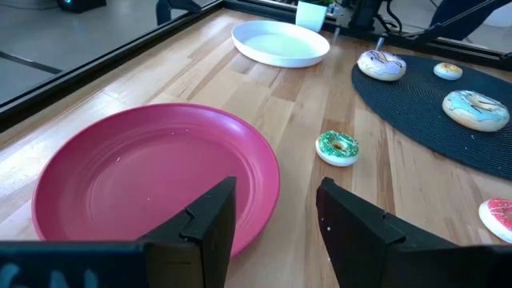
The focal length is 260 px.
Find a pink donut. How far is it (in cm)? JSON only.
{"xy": [494, 210], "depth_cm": 24.9}
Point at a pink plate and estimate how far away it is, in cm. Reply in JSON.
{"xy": [148, 158], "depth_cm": 26.3}
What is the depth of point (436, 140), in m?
0.35
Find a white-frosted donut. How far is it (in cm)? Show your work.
Location: (381, 65)
Edges: (359, 58), (404, 73)
Apparent size = sqrt((404 - 359)^2 + (73 - 58)^2) = 47 px
Physical size: about 8.2 cm
Distance from the camera = focal length * physical size / apparent size = 260 * 8.2 / 47 = 45.4 cm
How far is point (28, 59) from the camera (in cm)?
210.2
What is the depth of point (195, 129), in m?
0.30
